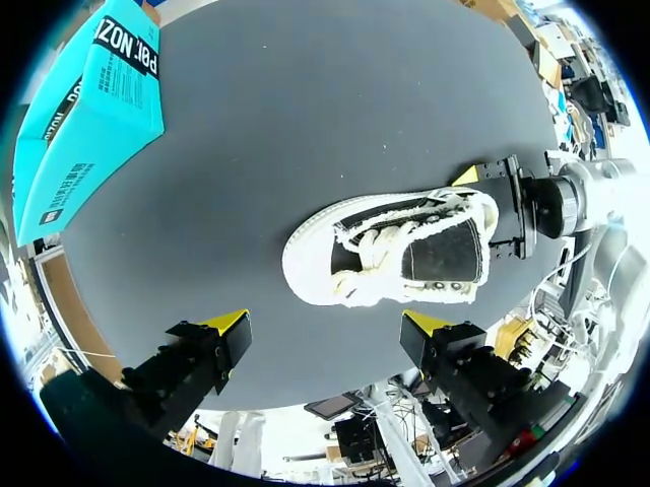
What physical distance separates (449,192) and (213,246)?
0.27 meters

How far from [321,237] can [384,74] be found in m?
0.21

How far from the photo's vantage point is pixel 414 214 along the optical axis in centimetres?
17.5

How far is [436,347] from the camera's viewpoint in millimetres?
68

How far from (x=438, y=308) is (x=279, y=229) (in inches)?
10.12

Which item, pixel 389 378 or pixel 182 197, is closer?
pixel 182 197

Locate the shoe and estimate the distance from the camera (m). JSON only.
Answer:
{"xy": [396, 249], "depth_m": 0.158}

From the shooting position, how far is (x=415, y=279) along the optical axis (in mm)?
166

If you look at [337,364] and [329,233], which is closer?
[329,233]

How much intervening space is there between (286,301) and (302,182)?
0.461ft

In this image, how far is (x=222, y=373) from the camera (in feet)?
0.23

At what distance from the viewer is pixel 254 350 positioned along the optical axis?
0.854 ft

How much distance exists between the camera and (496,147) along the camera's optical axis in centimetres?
23.8

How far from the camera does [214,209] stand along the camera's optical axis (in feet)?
0.70

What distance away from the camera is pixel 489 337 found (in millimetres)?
1456

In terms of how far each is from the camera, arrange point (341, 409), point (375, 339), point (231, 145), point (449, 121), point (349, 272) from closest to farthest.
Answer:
point (349, 272), point (231, 145), point (449, 121), point (375, 339), point (341, 409)

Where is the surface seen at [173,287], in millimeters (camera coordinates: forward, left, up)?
(225, 203, -66)

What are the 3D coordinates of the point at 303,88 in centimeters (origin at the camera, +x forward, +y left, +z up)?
(19.3, 2.6, 16.4)

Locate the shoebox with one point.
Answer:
(86, 113)
